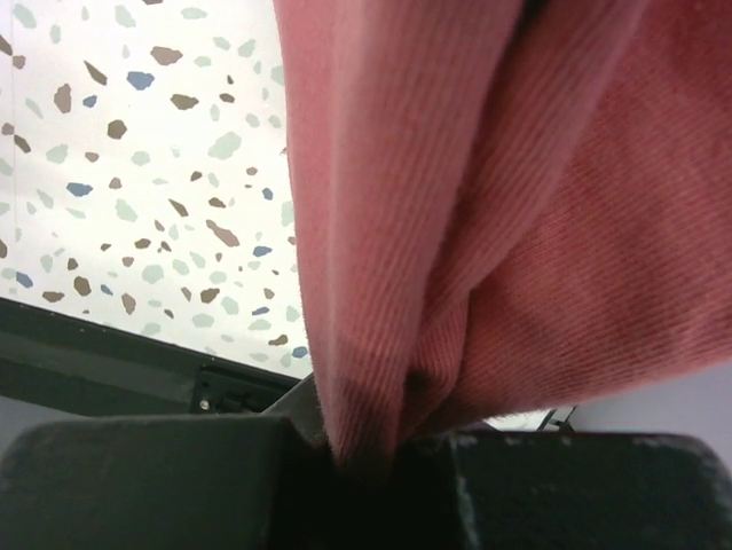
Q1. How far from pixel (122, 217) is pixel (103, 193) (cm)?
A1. Just about 2.2cm.

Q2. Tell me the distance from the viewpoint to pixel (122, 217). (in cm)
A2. 36.6cm or so.

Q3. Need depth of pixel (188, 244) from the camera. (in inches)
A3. Roughly 14.8in from the viewpoint.

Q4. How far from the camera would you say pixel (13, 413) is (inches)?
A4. Its depth is about 17.8in.

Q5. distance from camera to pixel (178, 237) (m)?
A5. Around 0.373m.

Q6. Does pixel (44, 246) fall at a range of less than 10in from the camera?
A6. No.

